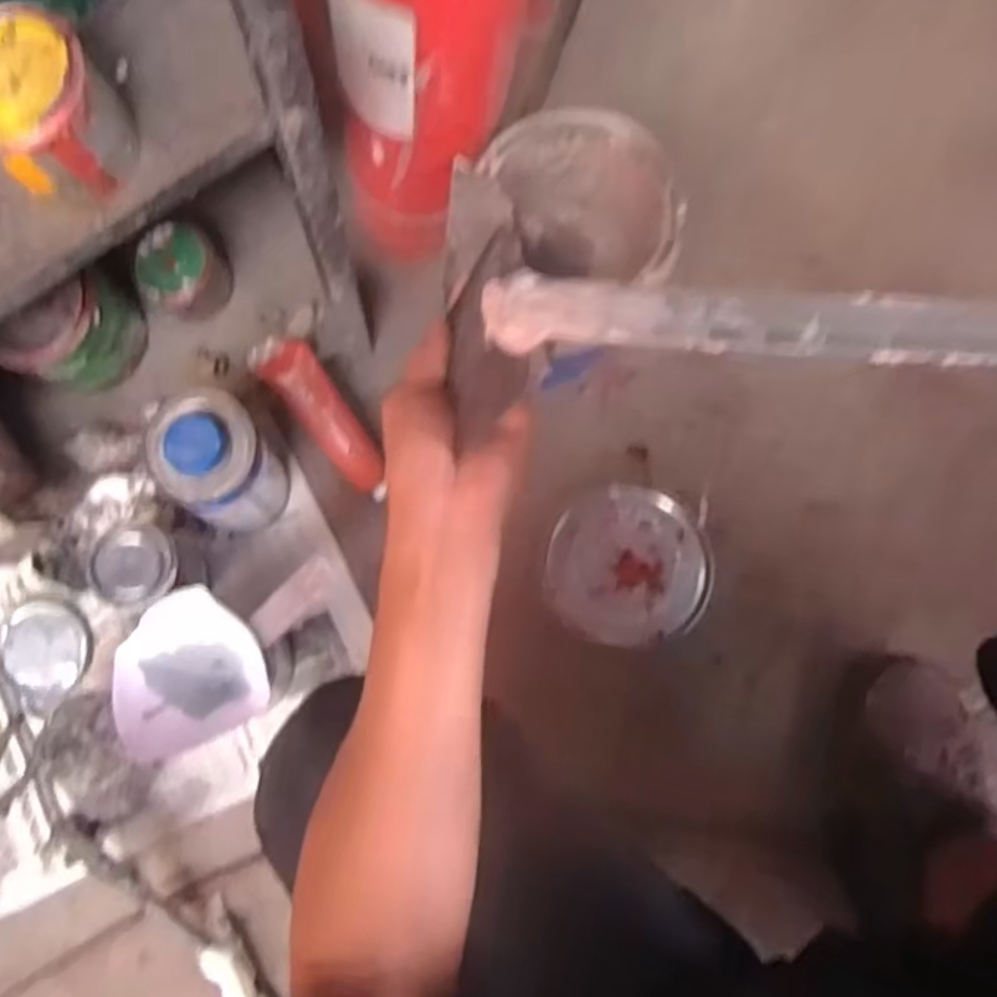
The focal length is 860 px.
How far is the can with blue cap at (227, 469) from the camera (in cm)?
72.2
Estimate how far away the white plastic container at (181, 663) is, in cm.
67.8
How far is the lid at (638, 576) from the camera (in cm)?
78.2
